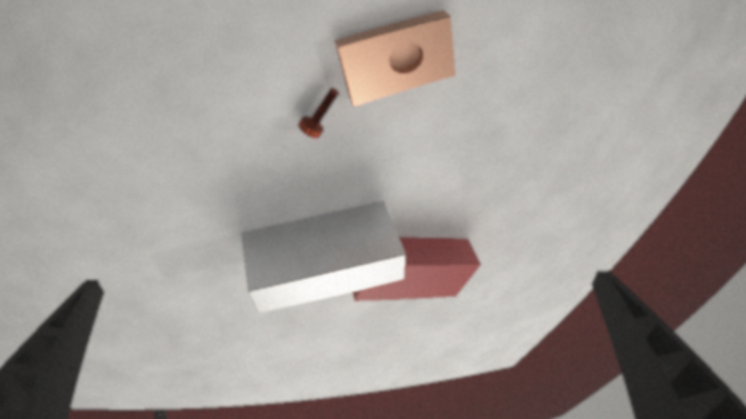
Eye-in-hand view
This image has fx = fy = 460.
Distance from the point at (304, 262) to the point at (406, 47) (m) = 0.144
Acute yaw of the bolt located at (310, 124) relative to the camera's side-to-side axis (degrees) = 55
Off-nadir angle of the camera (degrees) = 50
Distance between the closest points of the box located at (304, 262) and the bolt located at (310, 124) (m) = 0.074
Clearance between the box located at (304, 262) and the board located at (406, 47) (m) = 0.088
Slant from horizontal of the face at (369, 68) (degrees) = 0
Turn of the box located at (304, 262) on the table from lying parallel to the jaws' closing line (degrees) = 3
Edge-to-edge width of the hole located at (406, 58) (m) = 0.019
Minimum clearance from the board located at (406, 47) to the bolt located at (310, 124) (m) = 0.005
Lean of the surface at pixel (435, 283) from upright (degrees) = 90
